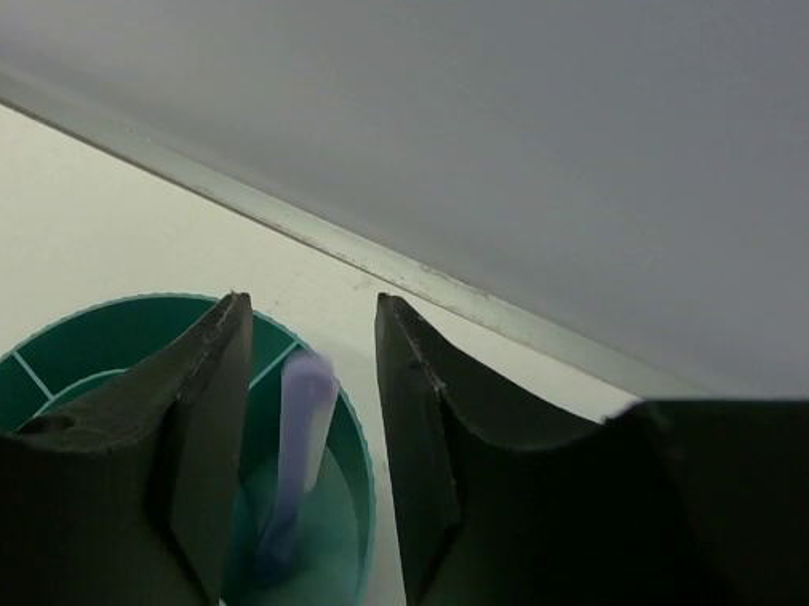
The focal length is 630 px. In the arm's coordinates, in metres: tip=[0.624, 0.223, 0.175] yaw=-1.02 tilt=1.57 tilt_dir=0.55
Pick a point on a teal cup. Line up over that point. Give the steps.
Teal cup: pixel (127, 326)
Where the gripper would land: (318, 518)
Gap right in the image ≈ -0.073 m
Gap up in the image ≈ 0.046 m
Image right, in the arm's axes = (cos(yaw), sin(yaw)) = (cos(-1.02), sin(-1.02)) = (0.523, -0.852)
Image up, in the arm's axes = (-sin(yaw), cos(yaw)) = (0.852, 0.523)
Move = gap right · image right + gap up · image up = -0.073 · (0.523, -0.852) + 0.046 · (0.852, 0.523) = (0.001, 0.086) m
New position = tip + move = (0.624, 0.223) + (0.001, 0.086) = (0.625, 0.309) m
Length of the move = √(0.001² + 0.086²) = 0.086 m
Lined up to begin with (within 0.02 m)? 0.086 ≥ 0.02, so no
